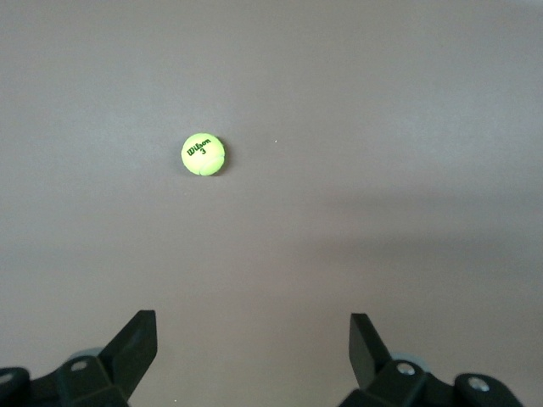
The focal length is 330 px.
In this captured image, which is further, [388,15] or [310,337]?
[310,337]

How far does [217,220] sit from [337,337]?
31.5 cm

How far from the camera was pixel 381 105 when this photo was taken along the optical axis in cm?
56.3

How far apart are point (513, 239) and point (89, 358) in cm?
70.2

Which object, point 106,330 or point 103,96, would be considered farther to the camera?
point 106,330

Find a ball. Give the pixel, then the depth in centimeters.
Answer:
(203,154), 51.0 centimeters

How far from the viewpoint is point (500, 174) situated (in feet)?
1.911

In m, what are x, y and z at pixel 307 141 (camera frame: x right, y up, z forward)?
(0.058, 0.114, 0.570)

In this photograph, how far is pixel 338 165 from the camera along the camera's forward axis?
57.6 centimetres

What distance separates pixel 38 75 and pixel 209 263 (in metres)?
0.433

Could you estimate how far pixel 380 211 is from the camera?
0.589m

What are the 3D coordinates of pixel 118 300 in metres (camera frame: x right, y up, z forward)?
(-0.289, -0.174, 0.607)

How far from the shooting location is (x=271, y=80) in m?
0.556

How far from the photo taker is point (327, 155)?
0.574 m

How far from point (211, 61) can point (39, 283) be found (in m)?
0.510

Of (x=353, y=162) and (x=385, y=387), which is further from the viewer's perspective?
(x=353, y=162)

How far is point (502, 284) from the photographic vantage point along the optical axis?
0.611m

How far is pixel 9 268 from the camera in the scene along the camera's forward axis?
59.7 cm
